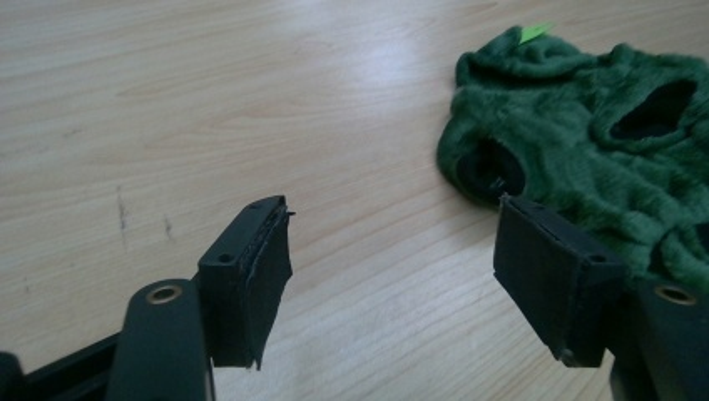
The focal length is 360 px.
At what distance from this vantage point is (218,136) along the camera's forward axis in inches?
8.84

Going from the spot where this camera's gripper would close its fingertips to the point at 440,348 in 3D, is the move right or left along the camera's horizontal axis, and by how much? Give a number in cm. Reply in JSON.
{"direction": "right", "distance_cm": 2.8}

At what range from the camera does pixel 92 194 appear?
0.195 metres

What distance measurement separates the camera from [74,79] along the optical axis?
0.809 ft

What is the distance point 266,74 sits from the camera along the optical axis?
0.852 feet

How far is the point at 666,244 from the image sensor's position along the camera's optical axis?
0.172 metres

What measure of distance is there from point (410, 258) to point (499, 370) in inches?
2.46

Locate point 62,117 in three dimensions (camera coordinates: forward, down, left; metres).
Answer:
(0.226, -0.052, 0.183)

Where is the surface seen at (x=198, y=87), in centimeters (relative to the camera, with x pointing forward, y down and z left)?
(24.8, -7.8, 10.8)

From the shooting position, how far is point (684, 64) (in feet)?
0.729

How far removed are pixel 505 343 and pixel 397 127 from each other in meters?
0.140

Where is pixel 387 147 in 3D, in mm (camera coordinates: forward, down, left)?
(226, -33, -20)

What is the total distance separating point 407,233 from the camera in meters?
0.192

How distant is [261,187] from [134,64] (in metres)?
0.150

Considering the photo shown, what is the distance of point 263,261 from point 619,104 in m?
0.231

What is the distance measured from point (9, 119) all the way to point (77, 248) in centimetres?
11.5

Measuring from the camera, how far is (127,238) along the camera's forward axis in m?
0.182

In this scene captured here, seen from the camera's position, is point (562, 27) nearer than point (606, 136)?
No

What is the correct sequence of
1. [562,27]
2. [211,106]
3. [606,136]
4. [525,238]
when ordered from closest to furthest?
[525,238] < [606,136] < [211,106] < [562,27]

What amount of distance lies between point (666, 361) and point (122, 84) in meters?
0.300

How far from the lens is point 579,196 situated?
0.185m

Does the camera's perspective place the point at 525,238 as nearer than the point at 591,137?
Yes

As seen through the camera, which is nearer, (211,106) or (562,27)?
(211,106)

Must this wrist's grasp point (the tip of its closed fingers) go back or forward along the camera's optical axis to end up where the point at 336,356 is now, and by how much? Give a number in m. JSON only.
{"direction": "forward", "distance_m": 0.043}

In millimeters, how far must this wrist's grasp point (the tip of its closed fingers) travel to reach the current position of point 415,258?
77

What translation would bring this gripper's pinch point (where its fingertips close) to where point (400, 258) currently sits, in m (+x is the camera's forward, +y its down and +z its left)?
(0.071, 0.022, -0.014)

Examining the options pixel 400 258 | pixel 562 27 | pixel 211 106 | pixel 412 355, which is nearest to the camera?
pixel 412 355
